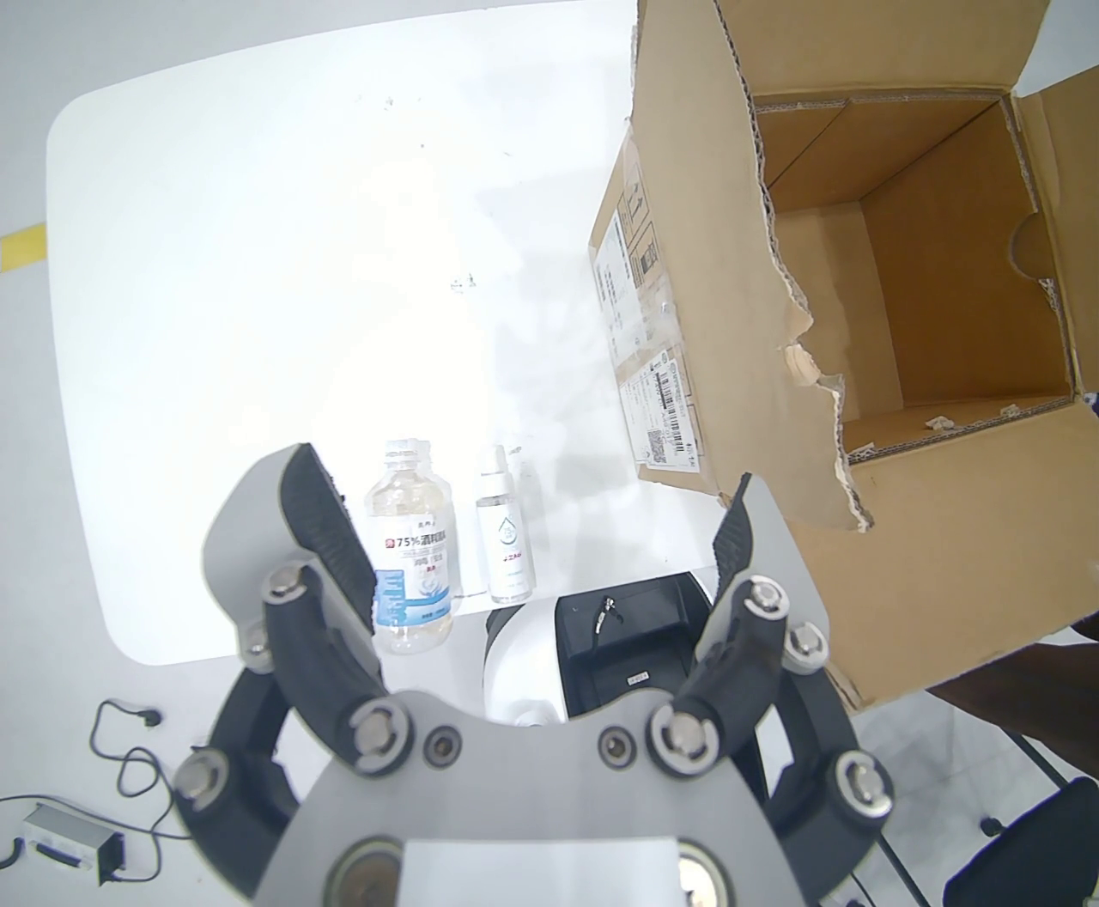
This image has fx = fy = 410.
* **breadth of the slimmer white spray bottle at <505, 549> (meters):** 0.039
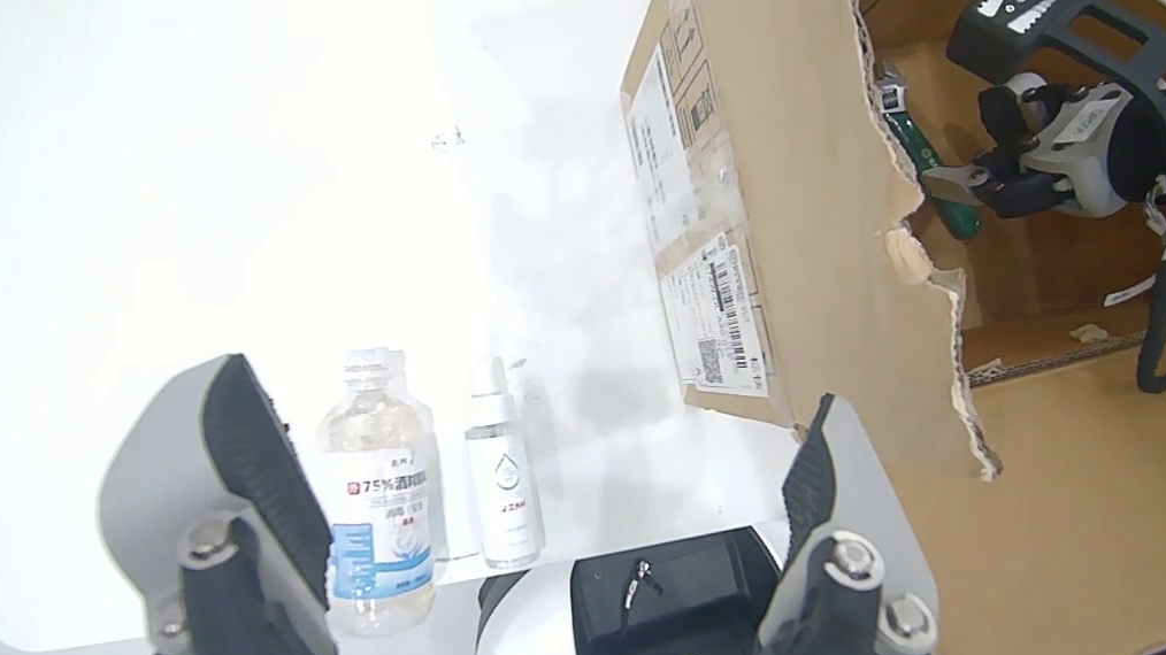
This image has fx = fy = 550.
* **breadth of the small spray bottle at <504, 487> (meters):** 0.038
